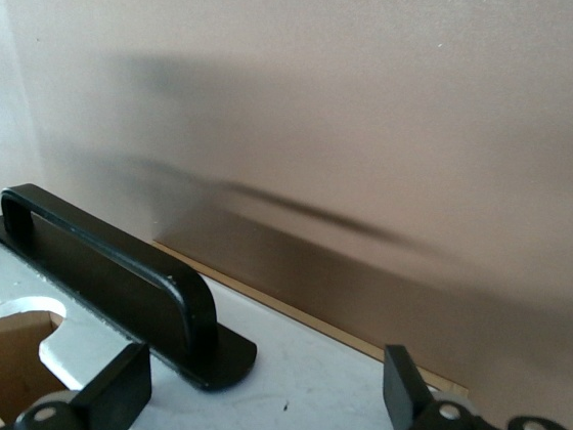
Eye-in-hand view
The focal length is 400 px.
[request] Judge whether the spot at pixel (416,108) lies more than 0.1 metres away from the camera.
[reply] yes
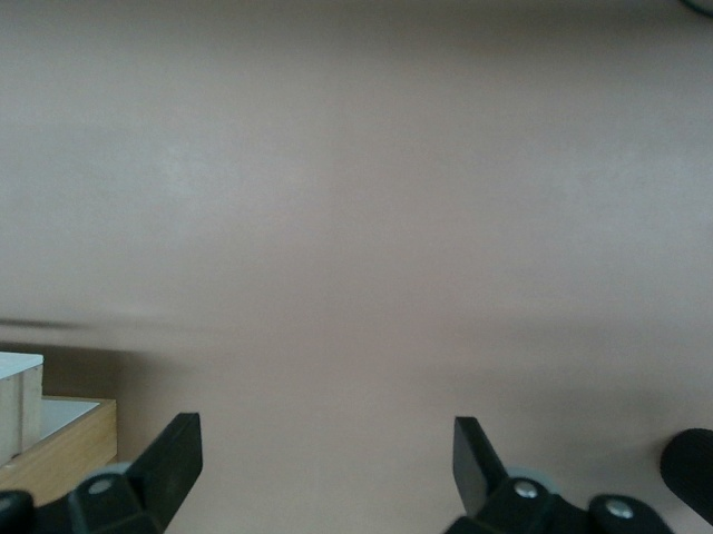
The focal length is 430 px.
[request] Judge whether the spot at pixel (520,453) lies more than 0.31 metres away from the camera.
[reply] yes
